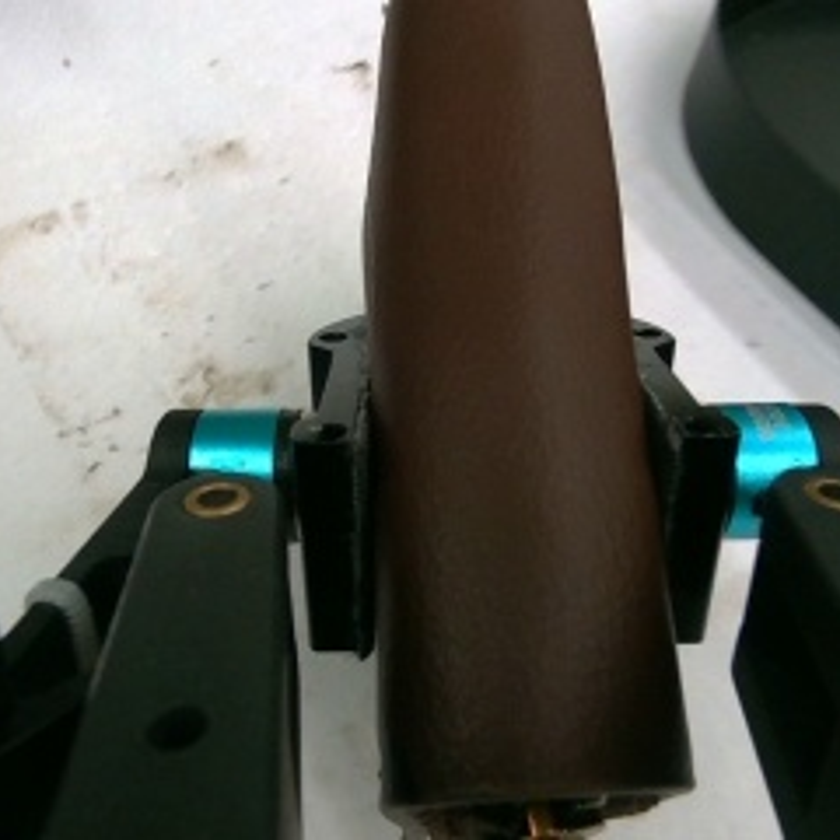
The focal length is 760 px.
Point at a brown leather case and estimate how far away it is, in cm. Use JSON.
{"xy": [530, 677], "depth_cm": 7.5}
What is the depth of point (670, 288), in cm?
19.0
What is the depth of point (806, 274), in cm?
18.7
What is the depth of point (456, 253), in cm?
9.1
